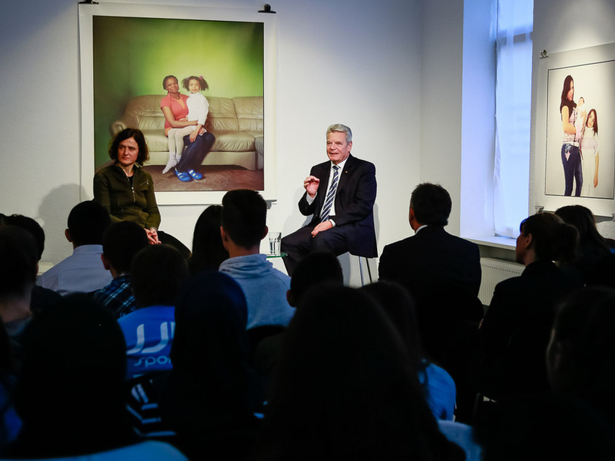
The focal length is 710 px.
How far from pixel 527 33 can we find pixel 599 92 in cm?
167

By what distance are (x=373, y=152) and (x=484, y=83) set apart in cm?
141

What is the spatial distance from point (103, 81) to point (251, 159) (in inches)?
66.2

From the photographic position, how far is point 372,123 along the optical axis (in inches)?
314

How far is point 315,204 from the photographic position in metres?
7.04

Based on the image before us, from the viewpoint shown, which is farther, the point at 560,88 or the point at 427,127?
the point at 427,127

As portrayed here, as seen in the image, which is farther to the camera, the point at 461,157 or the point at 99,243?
the point at 461,157

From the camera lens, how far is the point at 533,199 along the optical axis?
21.1 feet

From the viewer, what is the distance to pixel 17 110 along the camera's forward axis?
7114 millimetres

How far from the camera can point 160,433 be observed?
1921 mm

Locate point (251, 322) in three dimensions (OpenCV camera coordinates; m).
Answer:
(-0.23, 0.37, 2.87)

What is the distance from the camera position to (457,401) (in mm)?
3720

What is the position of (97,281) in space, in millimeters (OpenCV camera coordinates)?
(-1115, 270, 3824)

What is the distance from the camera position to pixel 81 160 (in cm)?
716

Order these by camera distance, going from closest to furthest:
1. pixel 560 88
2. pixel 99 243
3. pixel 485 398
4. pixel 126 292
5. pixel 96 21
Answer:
1. pixel 126 292
2. pixel 99 243
3. pixel 485 398
4. pixel 560 88
5. pixel 96 21

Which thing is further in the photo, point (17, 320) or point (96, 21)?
point (96, 21)

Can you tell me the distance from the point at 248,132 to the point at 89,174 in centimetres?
167

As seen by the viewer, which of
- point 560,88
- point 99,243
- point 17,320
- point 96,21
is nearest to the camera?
point 17,320

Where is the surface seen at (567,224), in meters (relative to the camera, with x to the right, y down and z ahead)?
(1.26, -0.03, 3.44)

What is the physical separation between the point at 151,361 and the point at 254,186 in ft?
17.6

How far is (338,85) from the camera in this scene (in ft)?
25.8

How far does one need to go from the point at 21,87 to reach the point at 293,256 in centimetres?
316

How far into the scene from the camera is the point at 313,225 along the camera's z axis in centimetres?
703
